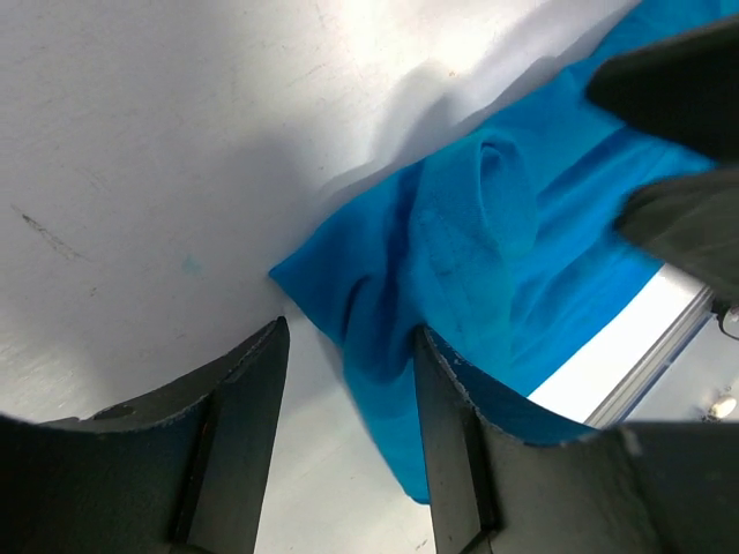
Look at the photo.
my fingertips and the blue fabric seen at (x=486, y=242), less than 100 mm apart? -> Yes
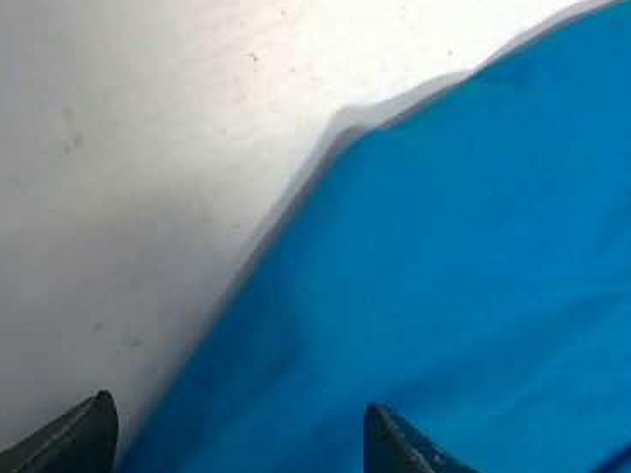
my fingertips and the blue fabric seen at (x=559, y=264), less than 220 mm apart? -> Yes
